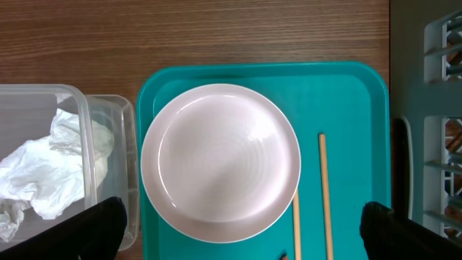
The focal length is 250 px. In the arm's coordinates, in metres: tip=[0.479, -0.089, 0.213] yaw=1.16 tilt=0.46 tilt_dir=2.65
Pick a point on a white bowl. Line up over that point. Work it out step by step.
White bowl: at (221, 162)
Spot straight below the gripper: (237, 150)
Error right in the image ≈ -0.019 m
Error up in the image ≈ -0.015 m
Image right, in the arm's axes = (cos(yaw), sin(yaw)) = (cos(1.16), sin(1.16)) = (0.399, 0.917)
Image up, in the arm's axes = (-sin(yaw), cos(yaw)) = (-0.917, 0.399)
Move = error right × image right + error up × image up = -0.019 × (0.399, 0.917) + (-0.015) × (-0.917, 0.399) = (0.006, -0.023) m
New position = tip + move = (0.479, -0.089) + (0.006, -0.023) = (0.485, -0.112) m
Length of the move = √(0.006² + (-0.023)²) = 0.024 m
Lined up before the move (within 0.02 m)? 0.024 ≥ 0.02, so no
